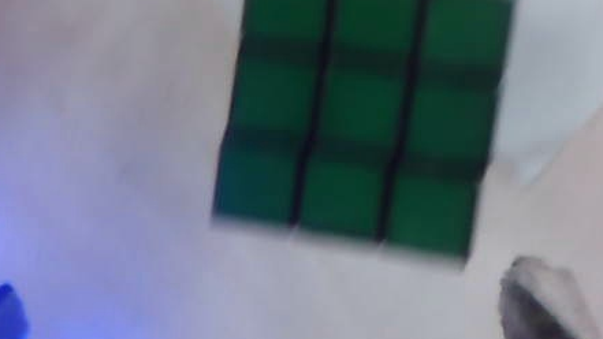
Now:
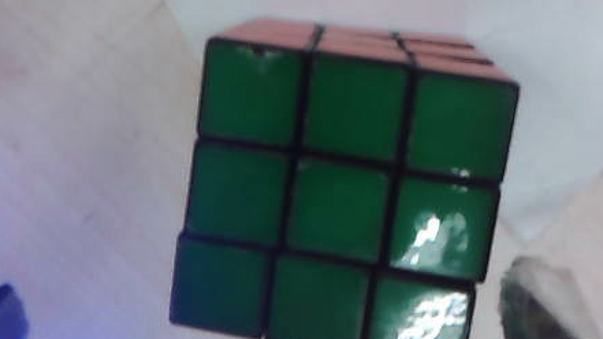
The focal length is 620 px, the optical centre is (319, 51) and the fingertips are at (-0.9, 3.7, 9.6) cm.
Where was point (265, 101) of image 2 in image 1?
[299, 18]
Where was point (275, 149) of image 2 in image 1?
[306, 58]
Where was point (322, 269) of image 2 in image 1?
[345, 165]
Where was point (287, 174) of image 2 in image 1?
[316, 78]
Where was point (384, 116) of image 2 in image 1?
[400, 28]
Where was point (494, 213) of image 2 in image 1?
[495, 110]
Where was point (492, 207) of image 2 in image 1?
[490, 105]
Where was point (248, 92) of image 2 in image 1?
[284, 10]
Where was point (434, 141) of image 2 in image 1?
[442, 48]
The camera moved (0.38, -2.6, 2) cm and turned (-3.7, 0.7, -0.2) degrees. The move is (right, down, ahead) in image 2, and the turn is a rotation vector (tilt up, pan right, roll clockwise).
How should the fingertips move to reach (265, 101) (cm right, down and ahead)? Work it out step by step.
Same point in image 1: (299, 18)
Lens distortion: small
Without the rotation = (299, 18) rotated by (3.7, -0.7, 0.2) degrees = (291, -22)
Parallax in y = -22 - 101 = -123 px
Pixels from centre = -22 - 51 = -73 px
Depth = (focal length * move down - pixels from centre * move ahead) / parallax = (620 * (-2.6) - (-73) * 2) / (-123) = (-1612 - (-146)) / (-123) = -1466 / (-123) = 11.9 cm
Right of the camera = (x - centre x) * depth / focal length = (265 - 319) * 11.9 / 620 = -1.0 cm
Down from the camera = (y - centre y) * depth / focal length = (101 - 51) * 11.9 / 620 = 1.0 cm
From the fingertips = (right, down, depth) - fingertips = (-1.0, 1.0, 11.9) - (-0.9, 3.7, 9.6) = (-0.1, -2.7, 2.3) cm
If I closed now, would that point be between the fingertips? no
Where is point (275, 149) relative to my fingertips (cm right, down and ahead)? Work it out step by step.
Same point in image 1: (306, 58)
Lens distortion: small
Without the rotation = (306, 58) rotated by (3.7, -0.7, 0.2) degrees = (298, 18)
Parallax in y = 18 - 149 = -131 px
Pixels from centre = 18 - 51 = -33 px
Depth = (focal length * move down - pixels from centre * move ahead) / parallax = (620 * (-2.6) - (-33) * 2) / (-131) = (-1612 - (-66)) / (-131) = -1546 / (-131) = 11.8 cm
Right of the camera = (x - centre x) * depth / focal length = (275 - 319) * 11.8 / 620 = -0.8 cm
Down from the camera = (y - centre y) * depth / focal length = (149 - 51) * 11.8 / 620 = 1.9 cm
From the fingertips = (right, down, depth) - fingertips = (-0.8, 1.9, 11.8) - (-0.9, 3.7, 9.6) = (0.1, -1.8, 2.2) cm
If I closed now, would that point be between the fingertips? no
